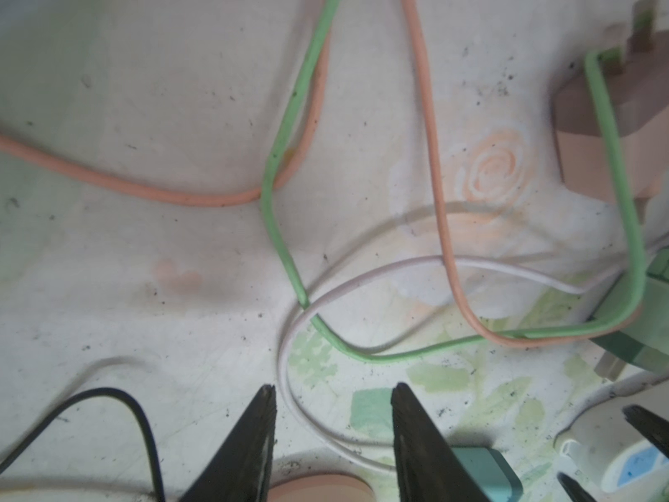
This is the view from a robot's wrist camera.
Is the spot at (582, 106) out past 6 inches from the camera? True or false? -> false
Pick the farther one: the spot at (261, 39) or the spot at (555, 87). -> spot at (555, 87)
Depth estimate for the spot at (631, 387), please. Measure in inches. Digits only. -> 8.7
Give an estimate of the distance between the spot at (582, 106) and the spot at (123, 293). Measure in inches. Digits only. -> 7.1
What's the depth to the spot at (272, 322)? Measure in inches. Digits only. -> 4.8
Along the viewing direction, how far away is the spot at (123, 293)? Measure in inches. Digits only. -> 4.0
